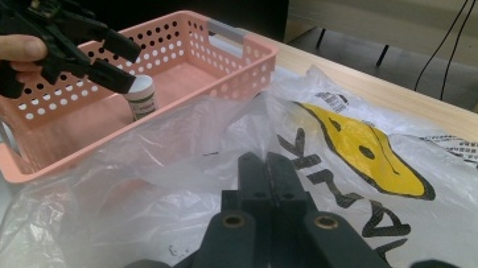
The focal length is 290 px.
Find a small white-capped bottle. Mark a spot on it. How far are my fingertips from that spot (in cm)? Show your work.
Where the fingertips would meet: pixel (258, 174), depth ≈ 11.2 cm
Small white-capped bottle: pixel (140, 95), depth ≈ 34.6 cm
Forward = object depth − fingertip depth = 34.6 − 11.2 = 23.4 cm
Right of the fingertips ≈ -12.4 cm
Down from the fingertips ≈ -8.2 cm
Straight-line distance = √(forward² + right² + down²) = √(23.4² + (-12.4)² + (-8.2)²) = 27.7 cm
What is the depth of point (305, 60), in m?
0.496
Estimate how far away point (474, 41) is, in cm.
112.8
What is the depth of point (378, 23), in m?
1.326
